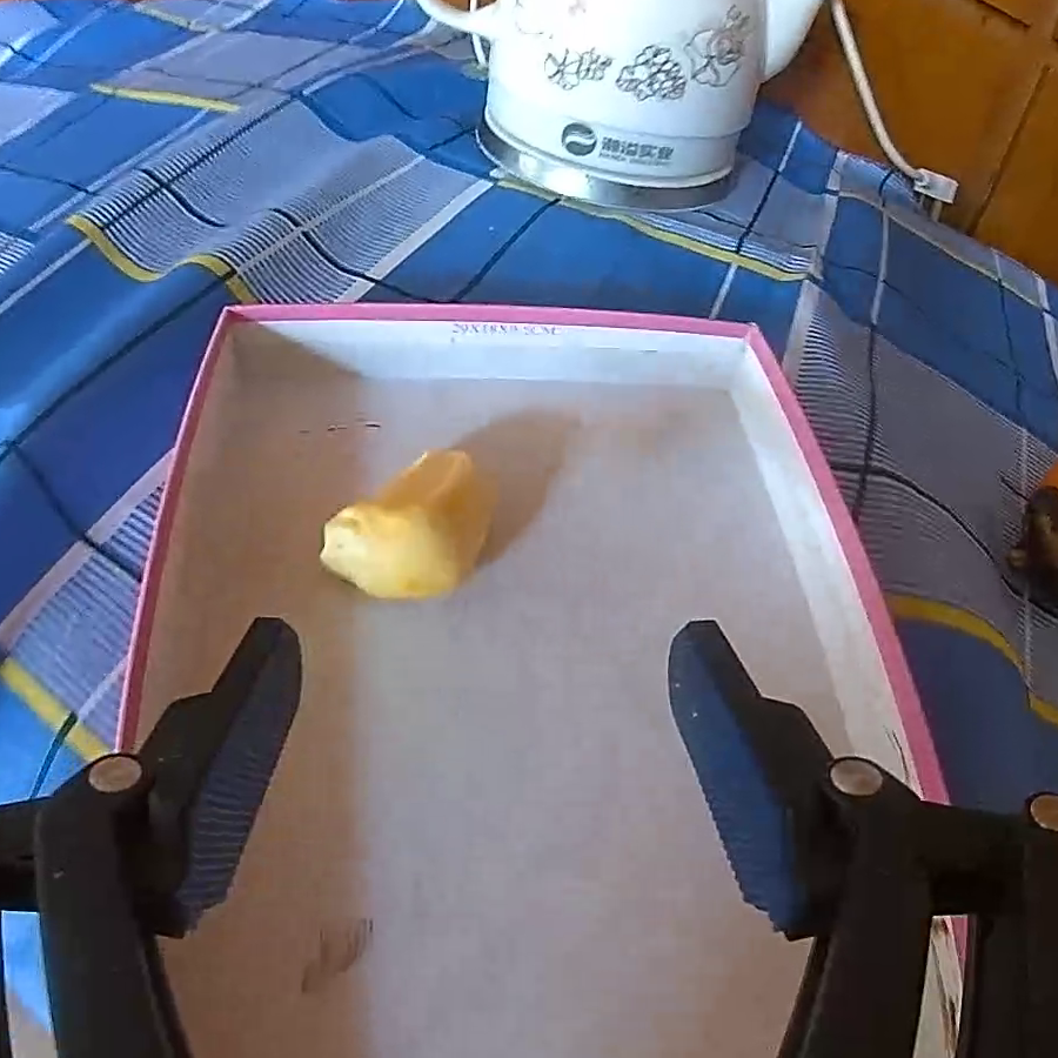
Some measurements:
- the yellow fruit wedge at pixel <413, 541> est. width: 3.2 cm
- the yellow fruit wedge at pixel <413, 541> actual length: 4.7 cm
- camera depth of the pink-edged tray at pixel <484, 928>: 13.7 cm
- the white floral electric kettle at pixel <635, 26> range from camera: 29.0 cm
